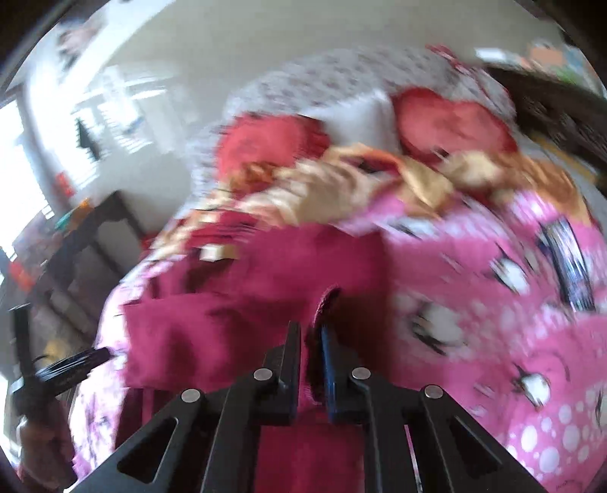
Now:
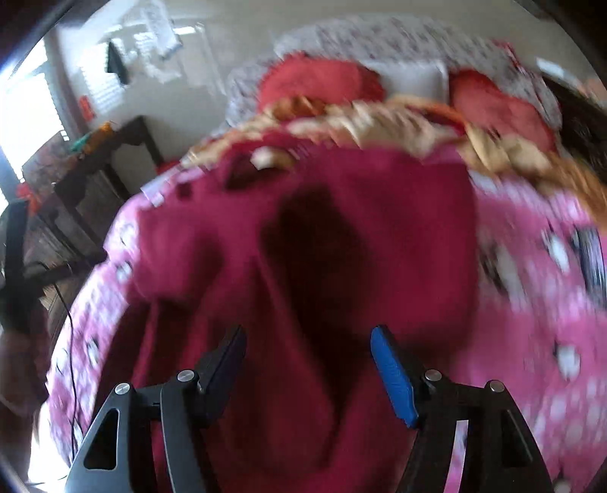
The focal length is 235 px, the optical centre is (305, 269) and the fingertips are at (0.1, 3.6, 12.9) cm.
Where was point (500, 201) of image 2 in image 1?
[439, 242]
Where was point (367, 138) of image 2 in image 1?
[302, 210]
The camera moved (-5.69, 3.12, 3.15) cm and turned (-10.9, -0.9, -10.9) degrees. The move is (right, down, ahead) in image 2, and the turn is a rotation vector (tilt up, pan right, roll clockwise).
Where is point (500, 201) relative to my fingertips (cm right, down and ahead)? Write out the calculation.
In image 1: (439, 242)
Lens distortion: too large to triangulate
Estimated depth ≈ 17.5 cm
Right of the camera ≈ 20.6 cm
Down from the camera ≈ -7.2 cm
From the fingertips = (right, down, depth) - fingertips = (20.6, -7.2, 17.5) - (0.1, 3.6, 12.9) = (20.5, -10.8, 4.6) cm
Would the fingertips close on that exact spot? no
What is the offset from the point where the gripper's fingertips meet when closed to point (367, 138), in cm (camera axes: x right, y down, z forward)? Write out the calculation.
In image 1: (302, 210)
Lens distortion: too large to triangulate
Estimated depth ≈ 24.7 cm
Right of the camera ≈ 7.6 cm
Down from the camera ≈ -15.9 cm
From the fingertips = (right, down, depth) - fingertips = (7.6, -15.9, 24.7) - (0.1, 3.6, 12.9) = (7.5, -19.5, 11.8) cm
Would the fingertips close on that exact spot? no
